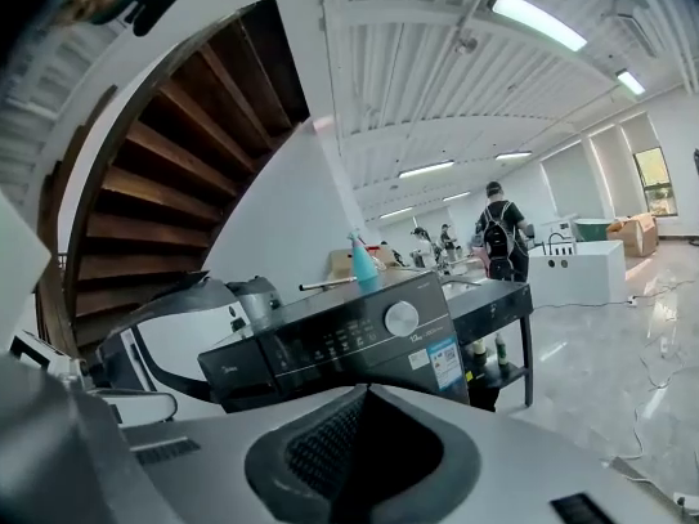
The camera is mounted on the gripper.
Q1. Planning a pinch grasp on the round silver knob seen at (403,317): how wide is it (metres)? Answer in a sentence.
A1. The span of the round silver knob seen at (403,317) from edge to edge is 0.062 m.

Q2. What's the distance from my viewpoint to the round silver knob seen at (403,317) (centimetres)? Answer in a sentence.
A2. The range from the camera to the round silver knob seen at (403,317) is 34.3 cm.

